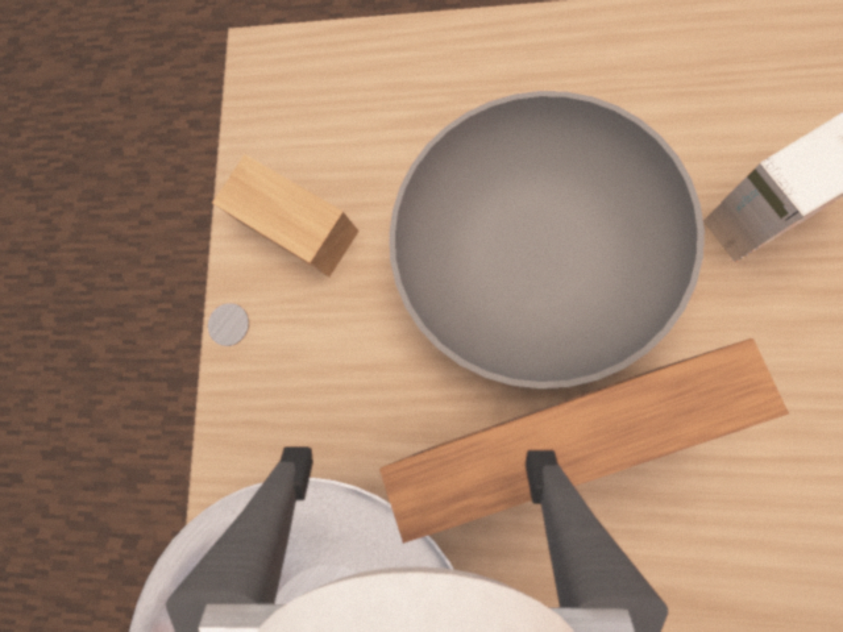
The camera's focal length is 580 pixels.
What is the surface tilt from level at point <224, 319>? 0 deg
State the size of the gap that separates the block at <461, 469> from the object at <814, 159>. 6.8 centimetres
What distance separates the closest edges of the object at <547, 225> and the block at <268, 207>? 3.2 centimetres
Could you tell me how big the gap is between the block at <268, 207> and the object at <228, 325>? 4.3 centimetres
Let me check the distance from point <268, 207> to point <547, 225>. 15.5 centimetres
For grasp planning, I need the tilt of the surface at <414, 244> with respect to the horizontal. 61 deg
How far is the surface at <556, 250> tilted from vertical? 90 deg
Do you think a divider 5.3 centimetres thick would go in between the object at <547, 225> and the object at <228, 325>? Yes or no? yes
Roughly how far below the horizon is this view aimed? 77 deg
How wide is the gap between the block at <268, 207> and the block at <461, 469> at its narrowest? 11.4 centimetres
